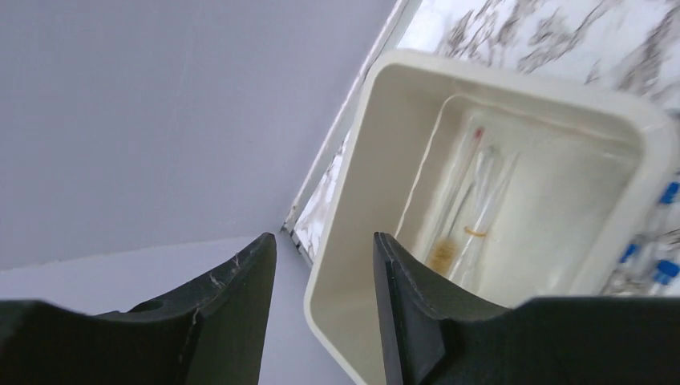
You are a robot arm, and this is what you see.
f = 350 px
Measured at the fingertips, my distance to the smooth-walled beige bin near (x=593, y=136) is 27.9cm.
